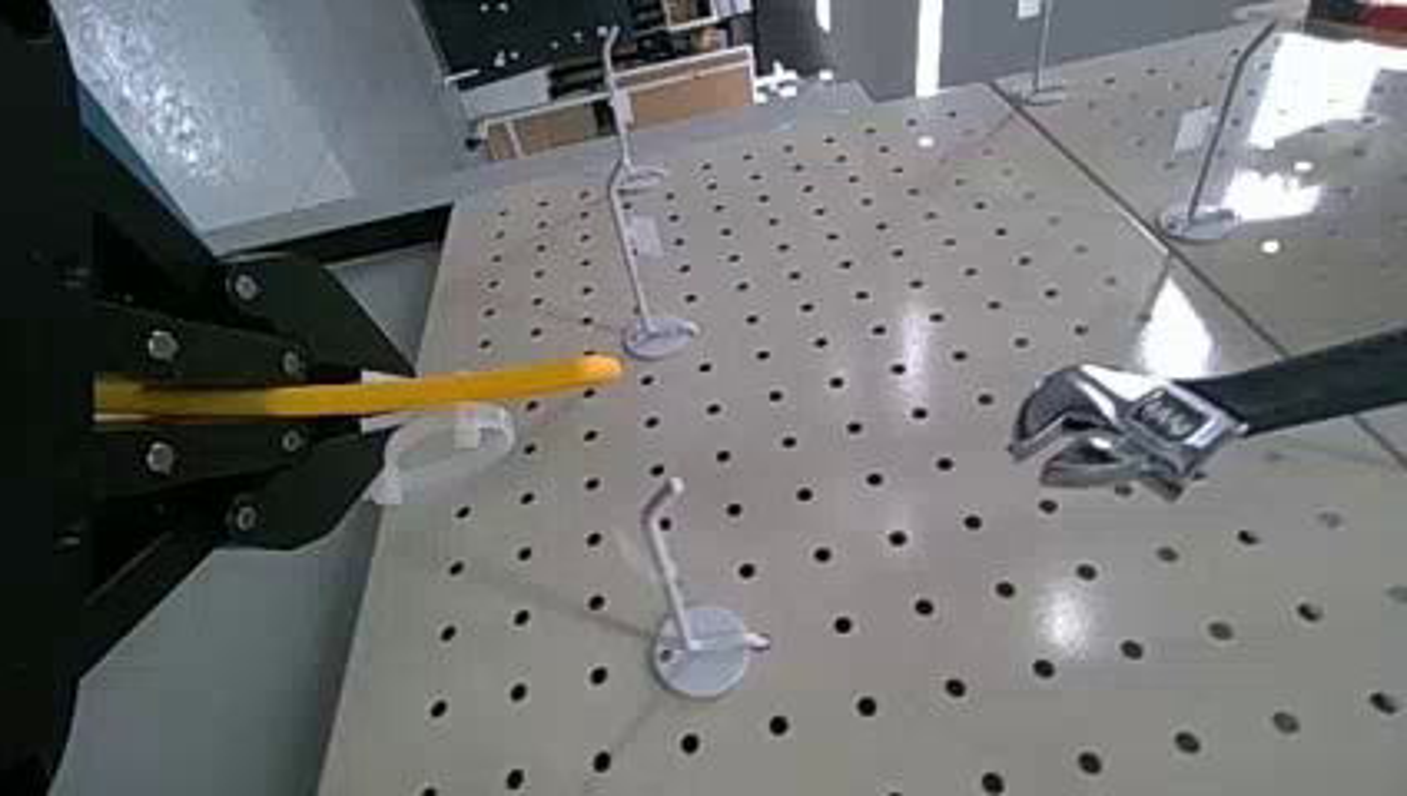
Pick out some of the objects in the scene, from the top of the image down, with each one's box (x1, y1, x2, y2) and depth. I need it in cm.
1. white metal hook: [601, 27, 700, 362]; 37.1 cm
2. adjustable wrench: [1009, 328, 1407, 501]; 17.7 cm
3. white metal hook: [640, 478, 697, 650]; 17.3 cm

